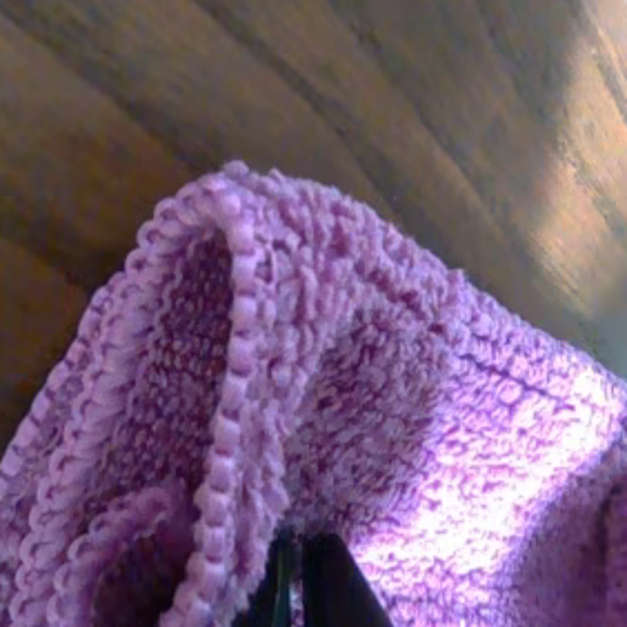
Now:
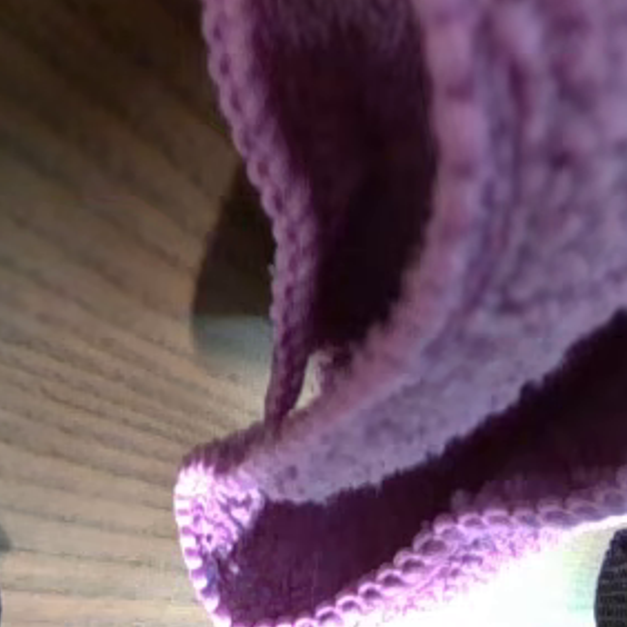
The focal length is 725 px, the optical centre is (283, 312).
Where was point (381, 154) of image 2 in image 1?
moved
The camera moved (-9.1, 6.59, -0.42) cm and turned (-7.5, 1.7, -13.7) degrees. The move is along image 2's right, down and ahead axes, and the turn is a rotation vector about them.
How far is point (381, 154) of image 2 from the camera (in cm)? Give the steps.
Match in image 1: it moved, so can't triangulate
Depth ~ 6.2 cm
